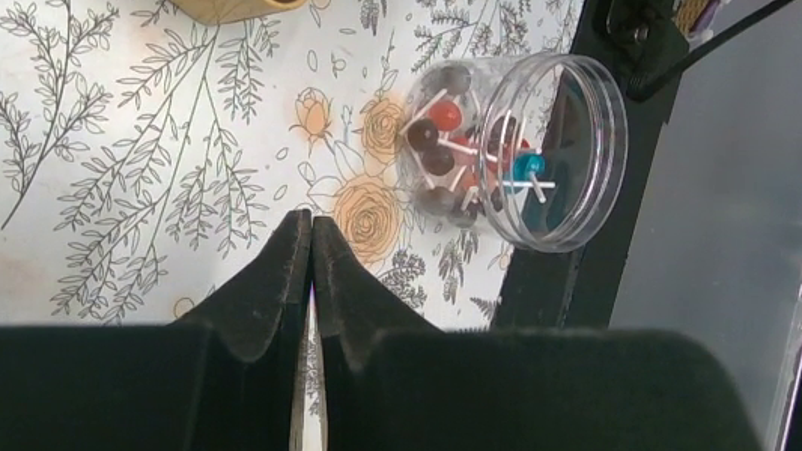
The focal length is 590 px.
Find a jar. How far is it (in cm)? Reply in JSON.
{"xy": [527, 164], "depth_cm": 28.0}
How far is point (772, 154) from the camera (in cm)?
54.2
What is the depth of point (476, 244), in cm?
30.7
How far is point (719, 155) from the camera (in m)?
0.47
